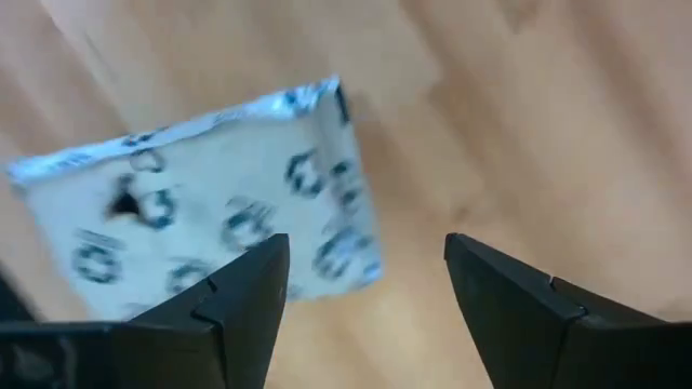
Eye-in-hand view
Next, the distance between point (x=331, y=65) and point (x=383, y=62). In centimeters, please. Just the number.
Answer: 3.0
Next: point (x=547, y=107) or point (x=334, y=332), which is closer to the camera?
Answer: point (x=547, y=107)
Find the depth of point (x=383, y=62). In centimeters, please. Just the number.
Answer: 19.8
What's the distance from my viewpoint to point (x=331, y=65)? In centimeters, please. Just the number.
Answer: 20.2
Depth to point (x=664, y=177), please. In centimeters, please. Just the number.
Answer: 19.1
How far into the scene is point (x=496, y=24), counting from the camera? In centimeters, please. Just the number.
Answer: 18.9
Judging from the image, how far is point (x=496, y=24) from point (x=664, y=177)? In centimeters, please. Just the number.
Answer: 12.5
Determine whether point (x=124, y=47) is positioned at a distance of less than 50 cm from the camera. Yes or no?
Answer: yes
